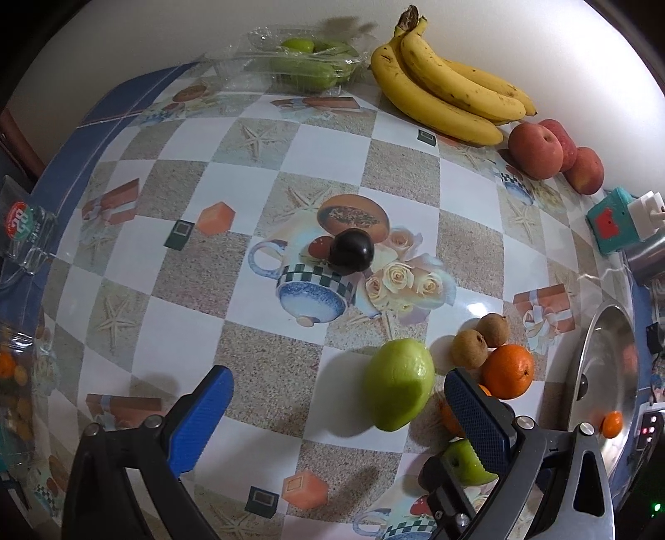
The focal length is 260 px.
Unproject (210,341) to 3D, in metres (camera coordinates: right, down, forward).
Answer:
(-0.082, 0.032, 0.149)

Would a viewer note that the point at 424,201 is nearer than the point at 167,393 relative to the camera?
No

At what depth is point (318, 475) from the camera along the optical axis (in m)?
0.132

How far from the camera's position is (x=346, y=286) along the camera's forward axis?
0.549 ft

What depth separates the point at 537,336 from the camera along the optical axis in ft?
0.558

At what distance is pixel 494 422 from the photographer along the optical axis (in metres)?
0.067

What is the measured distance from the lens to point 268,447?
0.135 meters

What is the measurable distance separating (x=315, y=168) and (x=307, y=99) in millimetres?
114

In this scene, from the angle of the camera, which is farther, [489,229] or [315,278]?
[489,229]

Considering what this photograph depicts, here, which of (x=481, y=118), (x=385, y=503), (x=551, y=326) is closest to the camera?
(x=385, y=503)

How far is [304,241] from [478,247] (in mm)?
138

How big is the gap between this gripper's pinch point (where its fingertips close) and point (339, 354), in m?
0.025

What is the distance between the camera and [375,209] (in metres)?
0.183

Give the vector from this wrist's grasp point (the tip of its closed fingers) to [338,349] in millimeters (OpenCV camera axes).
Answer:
(1, 1, 26)

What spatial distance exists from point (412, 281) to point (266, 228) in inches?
4.30

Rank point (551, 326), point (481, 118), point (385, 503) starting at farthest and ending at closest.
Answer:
point (481, 118)
point (551, 326)
point (385, 503)

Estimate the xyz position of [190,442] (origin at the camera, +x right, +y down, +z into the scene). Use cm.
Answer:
(-4.9, 5.1, 6.5)

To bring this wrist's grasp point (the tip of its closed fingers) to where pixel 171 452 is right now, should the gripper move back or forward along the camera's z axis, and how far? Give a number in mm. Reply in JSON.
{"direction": "back", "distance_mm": 77}

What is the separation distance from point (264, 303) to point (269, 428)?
0.080m

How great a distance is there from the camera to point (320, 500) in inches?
4.97

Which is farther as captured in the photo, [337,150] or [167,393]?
[337,150]

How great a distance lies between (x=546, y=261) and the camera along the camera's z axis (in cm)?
19.0

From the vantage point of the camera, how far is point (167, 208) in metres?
0.170

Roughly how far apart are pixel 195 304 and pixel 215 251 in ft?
0.131

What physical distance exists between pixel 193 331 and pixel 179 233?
0.255 ft

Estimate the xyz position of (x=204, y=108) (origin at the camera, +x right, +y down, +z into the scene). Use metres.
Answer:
(-0.148, -0.207, 0.203)

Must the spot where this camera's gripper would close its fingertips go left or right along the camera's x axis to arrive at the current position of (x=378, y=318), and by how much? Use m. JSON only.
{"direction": "right", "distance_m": 0.027}
